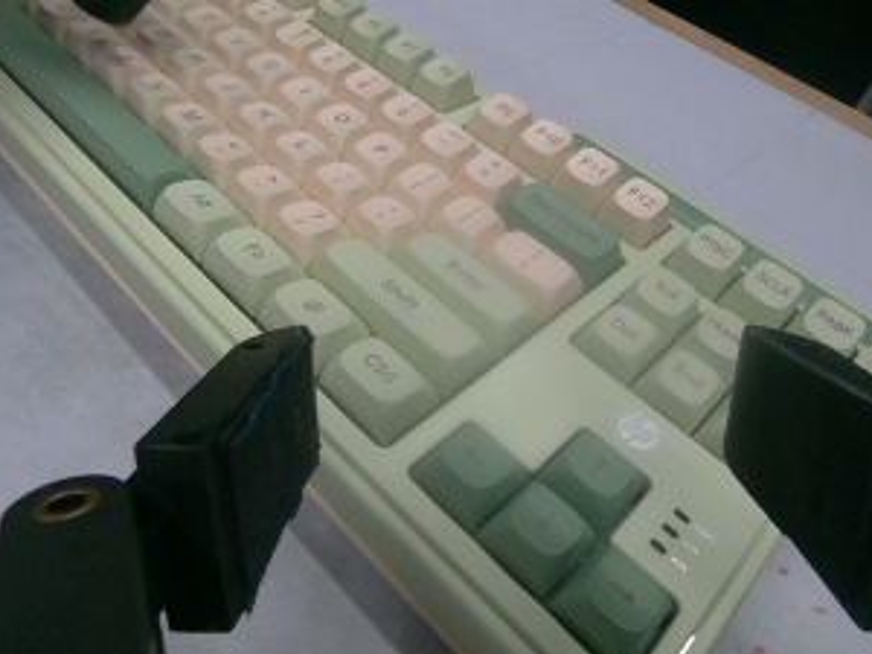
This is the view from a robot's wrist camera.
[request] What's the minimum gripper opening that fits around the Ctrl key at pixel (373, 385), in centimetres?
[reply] I'd say 2.2 cm.
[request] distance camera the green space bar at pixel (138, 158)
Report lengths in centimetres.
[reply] Approximately 17.1 cm.
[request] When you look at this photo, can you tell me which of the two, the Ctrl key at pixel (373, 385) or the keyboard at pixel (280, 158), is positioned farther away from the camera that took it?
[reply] The keyboard is the farther one.
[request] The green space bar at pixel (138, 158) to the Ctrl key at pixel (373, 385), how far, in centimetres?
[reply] That's roughly 9.8 cm.
